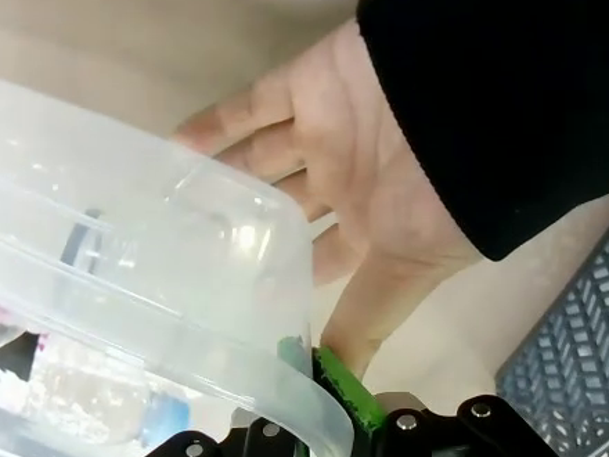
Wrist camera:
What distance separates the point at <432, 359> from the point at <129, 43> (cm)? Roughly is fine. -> 30 centimetres
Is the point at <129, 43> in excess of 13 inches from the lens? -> no
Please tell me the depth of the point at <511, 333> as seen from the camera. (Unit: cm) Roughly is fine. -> 34 centimetres
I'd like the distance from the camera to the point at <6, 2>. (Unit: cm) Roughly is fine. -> 22 centimetres
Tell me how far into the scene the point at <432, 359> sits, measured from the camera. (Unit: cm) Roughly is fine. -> 36 centimetres
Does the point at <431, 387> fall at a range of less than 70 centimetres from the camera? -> yes
